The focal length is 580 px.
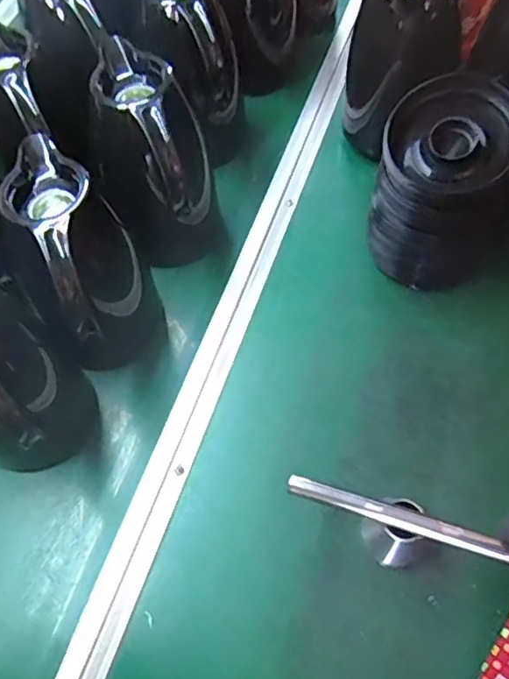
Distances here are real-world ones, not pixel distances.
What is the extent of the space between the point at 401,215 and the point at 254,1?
15.85 inches

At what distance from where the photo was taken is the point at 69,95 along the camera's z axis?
2.440ft

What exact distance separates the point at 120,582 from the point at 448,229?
45.8 cm

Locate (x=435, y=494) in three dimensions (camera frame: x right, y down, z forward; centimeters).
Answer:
(17.5, 15.0, 55.2)

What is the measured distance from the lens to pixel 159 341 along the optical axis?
0.667 metres

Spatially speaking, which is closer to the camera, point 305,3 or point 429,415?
point 429,415

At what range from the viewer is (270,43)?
2.780ft

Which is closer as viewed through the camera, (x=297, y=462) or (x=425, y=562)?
(x=425, y=562)

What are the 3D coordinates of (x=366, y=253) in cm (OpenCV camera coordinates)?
(12.9, -9.7, 68.9)

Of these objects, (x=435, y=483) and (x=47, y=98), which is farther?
(x=47, y=98)

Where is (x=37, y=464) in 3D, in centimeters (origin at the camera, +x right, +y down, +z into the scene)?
(-21.7, 12.6, 56.8)

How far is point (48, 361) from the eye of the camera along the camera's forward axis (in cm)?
53.2

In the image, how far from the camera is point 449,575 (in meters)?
0.501

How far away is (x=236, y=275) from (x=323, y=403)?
203 mm

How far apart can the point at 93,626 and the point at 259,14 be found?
2.520 feet

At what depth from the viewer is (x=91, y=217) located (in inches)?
20.73

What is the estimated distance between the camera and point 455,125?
0.579 m

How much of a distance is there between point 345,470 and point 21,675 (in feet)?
1.182

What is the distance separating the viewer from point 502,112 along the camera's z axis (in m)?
0.580

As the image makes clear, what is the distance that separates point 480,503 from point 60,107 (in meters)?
0.675

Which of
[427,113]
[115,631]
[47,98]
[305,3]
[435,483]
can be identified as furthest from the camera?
[305,3]

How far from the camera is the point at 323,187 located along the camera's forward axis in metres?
0.759

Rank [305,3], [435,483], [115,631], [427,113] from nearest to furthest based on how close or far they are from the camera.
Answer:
1. [115,631]
2. [435,483]
3. [427,113]
4. [305,3]
